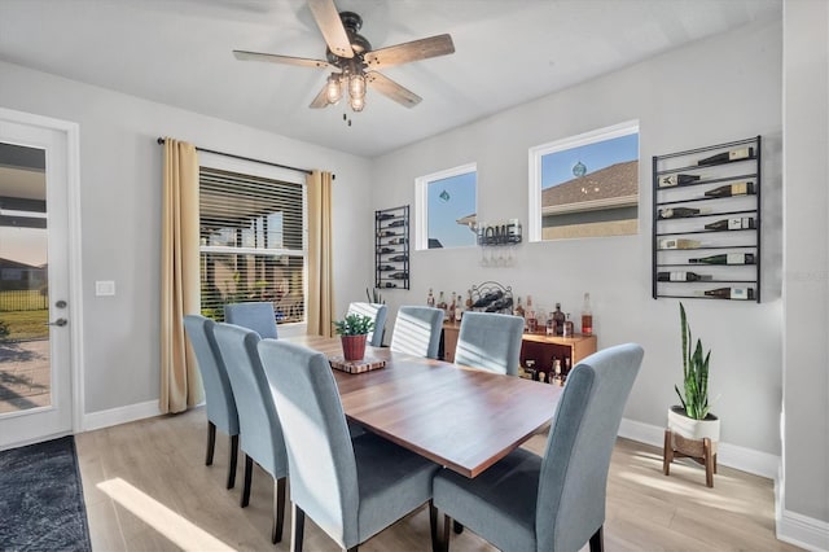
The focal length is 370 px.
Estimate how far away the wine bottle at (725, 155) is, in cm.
233.6
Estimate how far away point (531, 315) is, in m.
3.182
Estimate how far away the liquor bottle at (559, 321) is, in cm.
300.2
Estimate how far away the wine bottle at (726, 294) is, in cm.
233.0
